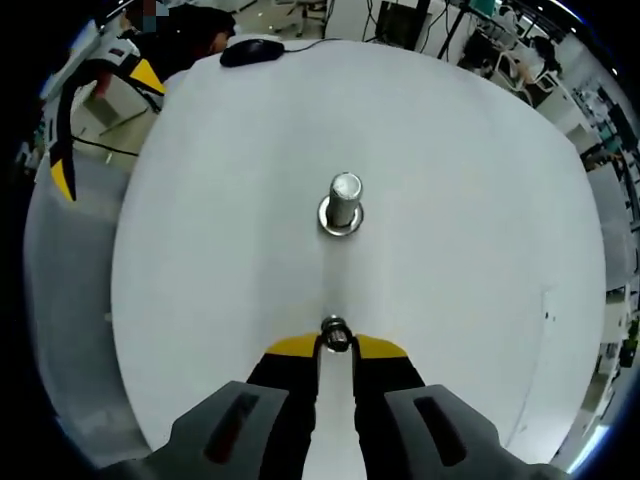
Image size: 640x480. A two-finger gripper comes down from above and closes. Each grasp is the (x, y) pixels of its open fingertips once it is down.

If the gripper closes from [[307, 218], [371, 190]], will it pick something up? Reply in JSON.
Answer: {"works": true}

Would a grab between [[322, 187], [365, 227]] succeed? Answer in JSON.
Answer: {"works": true}

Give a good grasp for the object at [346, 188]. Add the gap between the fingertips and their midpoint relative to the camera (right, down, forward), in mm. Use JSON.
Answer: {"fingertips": [[313, 197], [371, 212]], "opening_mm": 40, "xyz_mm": [10, -27, 142]}

